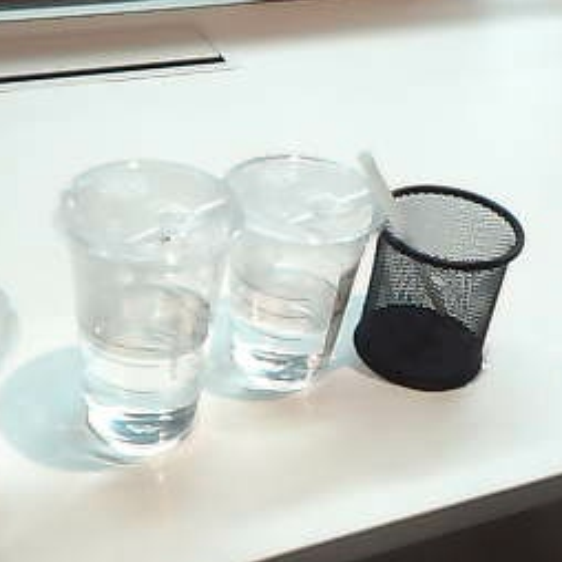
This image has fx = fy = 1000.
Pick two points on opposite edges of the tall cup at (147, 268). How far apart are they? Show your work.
Actual span ≈ 16.5 cm
Opposite edges: (147, 160), (147, 454)
Apparent span = 454 - 160 = 294 px
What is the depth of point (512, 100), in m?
0.987
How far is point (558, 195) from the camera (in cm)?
84.6
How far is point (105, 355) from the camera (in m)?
0.523
